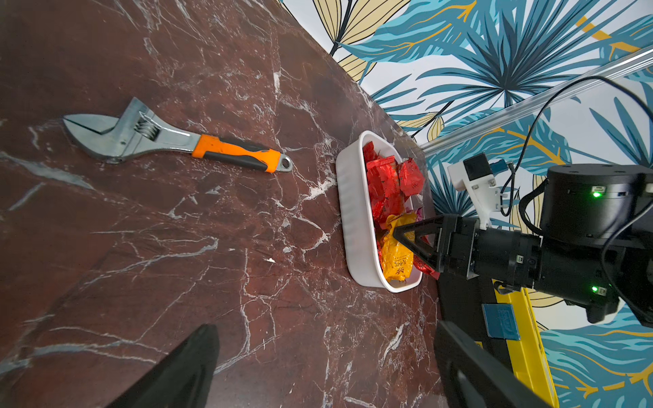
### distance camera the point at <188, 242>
20.6cm

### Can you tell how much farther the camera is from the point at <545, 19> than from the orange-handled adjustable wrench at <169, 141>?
28.0cm

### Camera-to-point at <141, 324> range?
17.1cm

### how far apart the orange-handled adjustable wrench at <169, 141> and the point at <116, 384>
17.4cm

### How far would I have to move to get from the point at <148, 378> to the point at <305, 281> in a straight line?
23.5cm

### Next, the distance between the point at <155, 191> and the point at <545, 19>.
76.8cm

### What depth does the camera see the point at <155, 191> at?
19.7cm

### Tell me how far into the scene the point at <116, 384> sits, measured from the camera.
15.4cm

